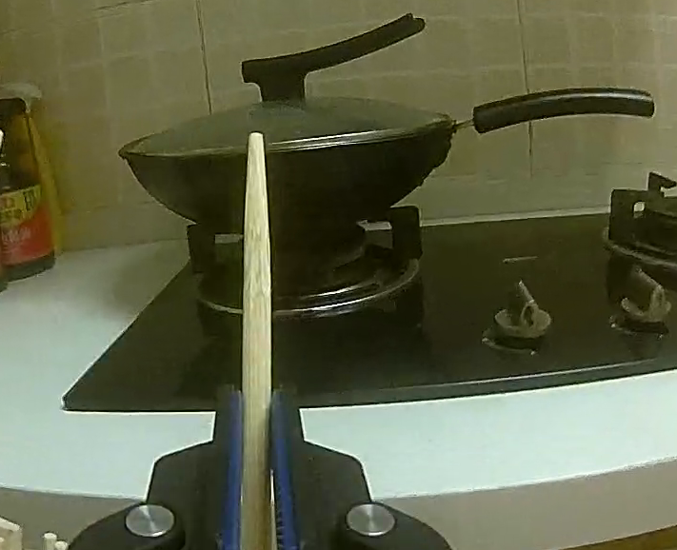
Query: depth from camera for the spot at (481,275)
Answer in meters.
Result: Approx. 0.547 m.
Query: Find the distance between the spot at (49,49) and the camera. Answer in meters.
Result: Approx. 0.764 m.
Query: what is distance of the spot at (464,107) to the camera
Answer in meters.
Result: Approx. 0.792 m.
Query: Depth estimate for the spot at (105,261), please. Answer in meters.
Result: Approx. 0.761 m.
